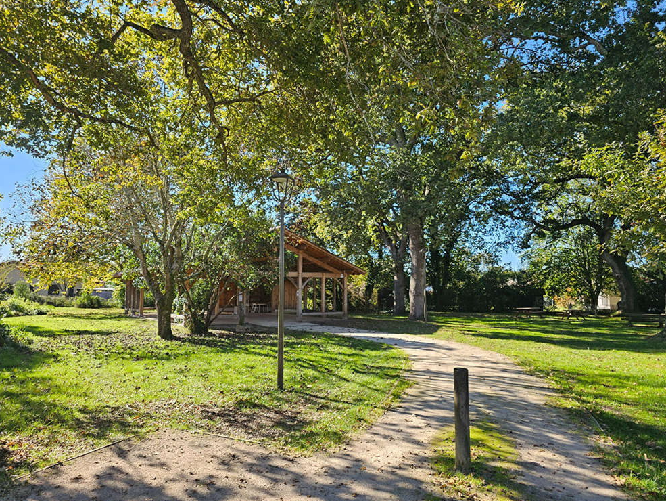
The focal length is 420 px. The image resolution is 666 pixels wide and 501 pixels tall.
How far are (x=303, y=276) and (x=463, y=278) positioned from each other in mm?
17060

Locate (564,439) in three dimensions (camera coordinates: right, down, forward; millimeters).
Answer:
(2733, 2236, 4977)

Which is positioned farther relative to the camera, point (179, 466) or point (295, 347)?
point (295, 347)

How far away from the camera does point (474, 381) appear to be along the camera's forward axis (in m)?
7.82

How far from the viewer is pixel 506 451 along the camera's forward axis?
4585 millimetres

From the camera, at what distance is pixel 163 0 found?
776cm

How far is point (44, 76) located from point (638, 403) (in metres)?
11.5

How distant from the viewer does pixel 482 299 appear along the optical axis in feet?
107

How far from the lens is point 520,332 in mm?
17070

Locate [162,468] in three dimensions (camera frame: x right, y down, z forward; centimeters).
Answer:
(-172, 219, 417)

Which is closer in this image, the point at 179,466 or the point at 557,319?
the point at 179,466

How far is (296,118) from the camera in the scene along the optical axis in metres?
8.10

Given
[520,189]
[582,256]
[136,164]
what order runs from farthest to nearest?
[582,256], [520,189], [136,164]

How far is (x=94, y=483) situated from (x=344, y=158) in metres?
6.51

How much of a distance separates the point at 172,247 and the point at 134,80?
24.0ft

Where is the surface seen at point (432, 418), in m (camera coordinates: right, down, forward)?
(1.36, 2.29, 5.73)

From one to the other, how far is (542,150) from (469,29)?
1369 centimetres

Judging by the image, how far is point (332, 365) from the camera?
913cm

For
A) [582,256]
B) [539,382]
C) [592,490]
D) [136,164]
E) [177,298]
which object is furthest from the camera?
[582,256]

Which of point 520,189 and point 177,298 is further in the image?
point 520,189

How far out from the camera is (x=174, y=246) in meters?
13.3

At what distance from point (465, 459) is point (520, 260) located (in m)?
40.2

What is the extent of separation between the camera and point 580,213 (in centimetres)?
2515
